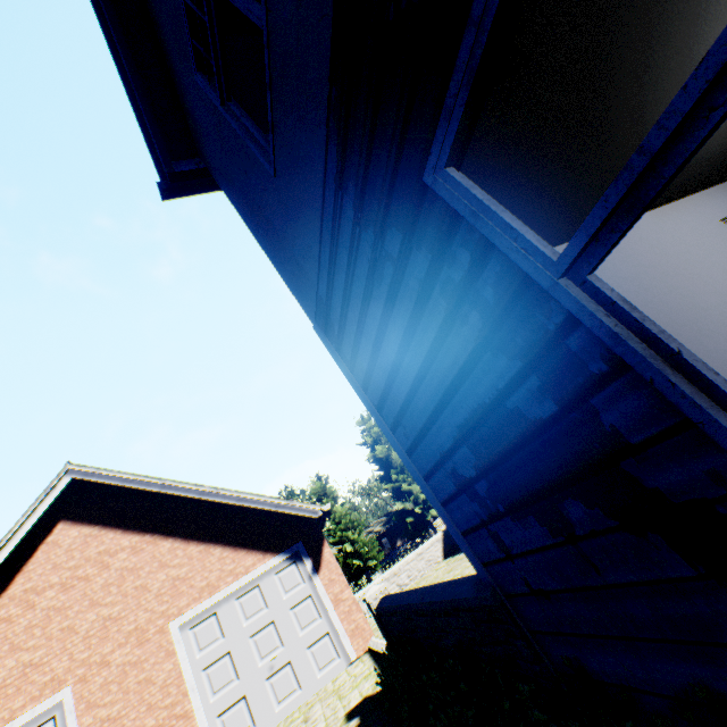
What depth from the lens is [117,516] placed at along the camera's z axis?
9.78 metres

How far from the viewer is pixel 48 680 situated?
785 cm

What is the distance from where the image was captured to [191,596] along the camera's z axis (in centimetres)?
903

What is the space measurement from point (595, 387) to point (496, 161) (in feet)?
7.61

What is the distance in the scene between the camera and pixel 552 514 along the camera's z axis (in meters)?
1.81

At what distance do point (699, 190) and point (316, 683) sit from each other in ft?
42.4

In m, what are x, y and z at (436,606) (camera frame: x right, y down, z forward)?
(0.72, 2.37, 3.55)

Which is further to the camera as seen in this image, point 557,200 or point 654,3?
point 557,200

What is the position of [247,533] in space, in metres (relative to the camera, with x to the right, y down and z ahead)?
(-3.21, 4.68, 10.01)

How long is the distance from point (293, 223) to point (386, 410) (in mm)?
1838

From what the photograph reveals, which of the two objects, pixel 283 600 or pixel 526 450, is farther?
pixel 283 600

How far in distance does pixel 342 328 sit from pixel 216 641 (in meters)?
9.45

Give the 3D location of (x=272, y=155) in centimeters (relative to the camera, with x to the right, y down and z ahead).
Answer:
(-76, -174, 303)

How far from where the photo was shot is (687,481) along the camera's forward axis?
121 cm

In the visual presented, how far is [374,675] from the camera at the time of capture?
24.2ft

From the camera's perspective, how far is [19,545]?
9.05 meters

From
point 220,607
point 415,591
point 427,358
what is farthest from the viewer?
point 220,607

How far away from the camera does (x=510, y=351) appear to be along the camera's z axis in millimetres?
1650

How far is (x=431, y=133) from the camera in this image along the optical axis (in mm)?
1572

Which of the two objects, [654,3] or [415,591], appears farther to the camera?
[415,591]

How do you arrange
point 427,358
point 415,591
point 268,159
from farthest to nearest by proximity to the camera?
point 415,591
point 268,159
point 427,358

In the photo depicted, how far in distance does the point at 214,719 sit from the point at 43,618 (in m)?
4.56

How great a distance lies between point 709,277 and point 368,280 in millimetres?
5474
